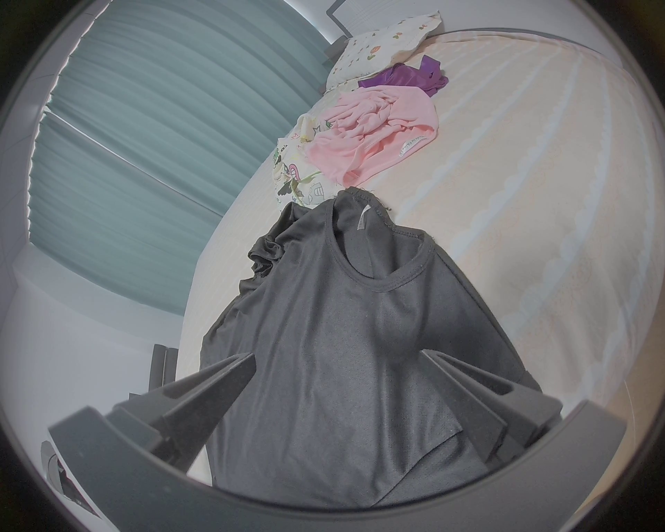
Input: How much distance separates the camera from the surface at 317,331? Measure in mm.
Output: About 200 millimetres.
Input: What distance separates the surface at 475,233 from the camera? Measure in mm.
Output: About 133 millimetres.
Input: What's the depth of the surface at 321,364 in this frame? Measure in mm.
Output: About 179 millimetres.
